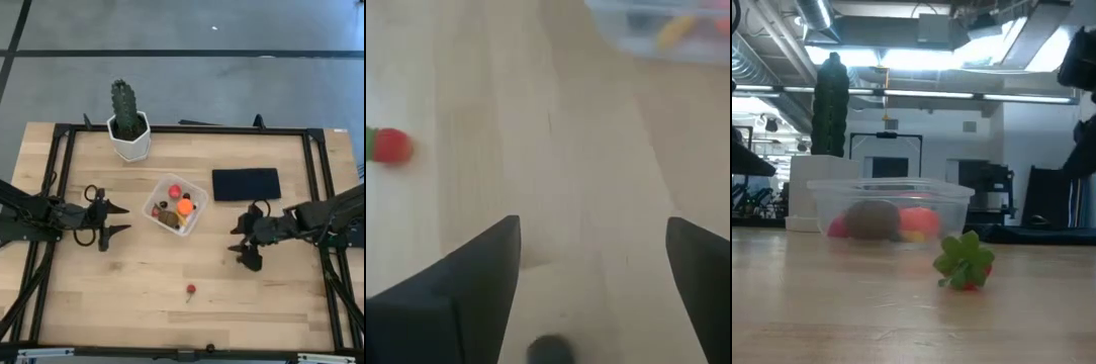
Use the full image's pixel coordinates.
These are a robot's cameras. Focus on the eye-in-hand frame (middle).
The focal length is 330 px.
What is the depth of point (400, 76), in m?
0.31
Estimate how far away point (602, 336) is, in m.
0.17
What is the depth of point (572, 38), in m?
0.28
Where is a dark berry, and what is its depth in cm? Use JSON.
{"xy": [548, 350], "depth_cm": 17.1}
